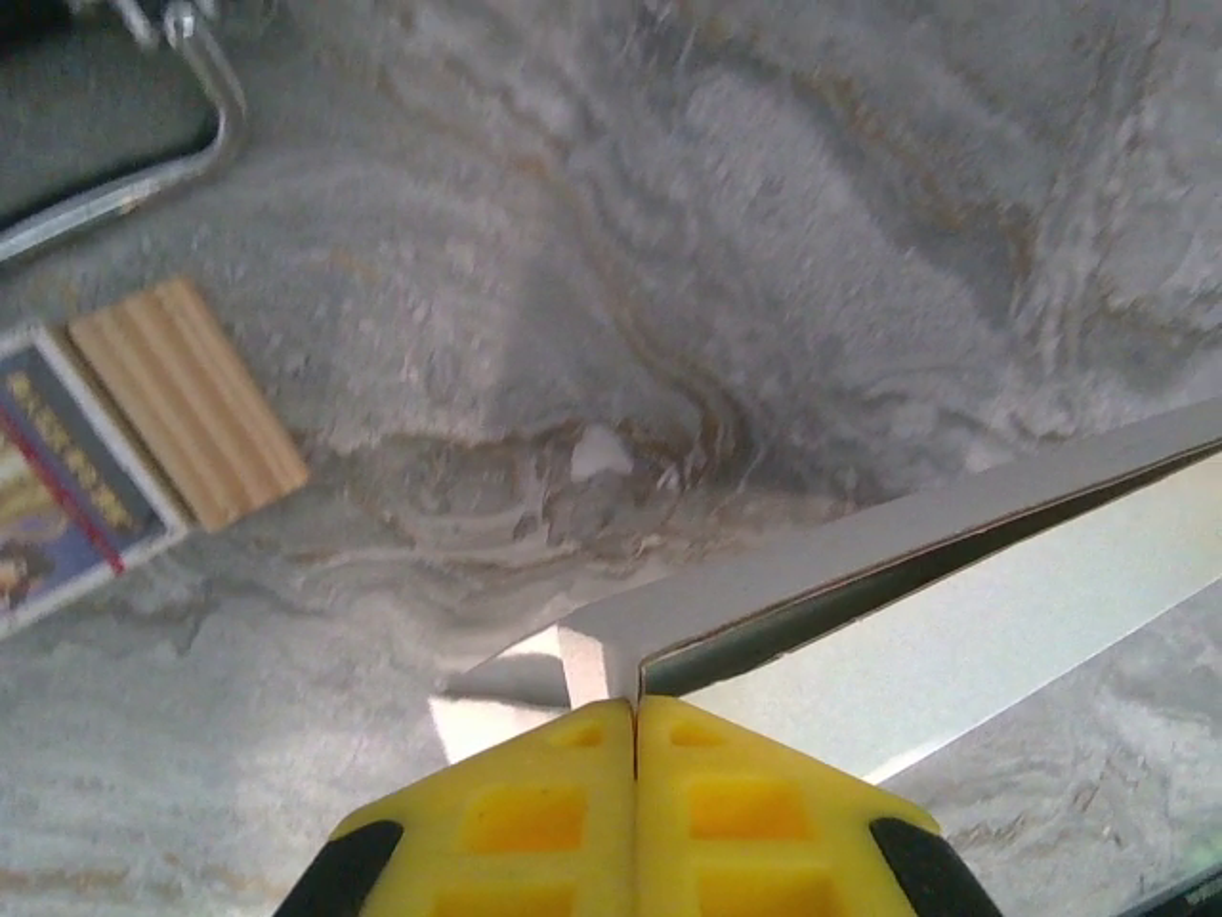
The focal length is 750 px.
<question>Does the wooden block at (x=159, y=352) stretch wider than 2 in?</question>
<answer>no</answer>
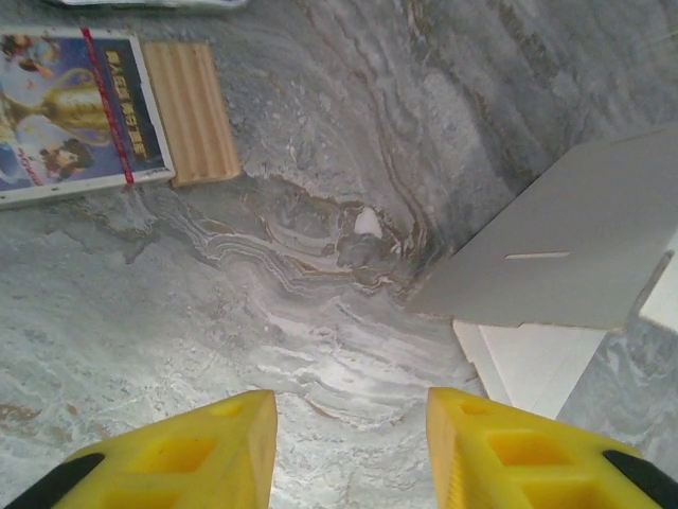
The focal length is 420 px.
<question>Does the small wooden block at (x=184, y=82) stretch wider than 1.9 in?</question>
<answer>no</answer>
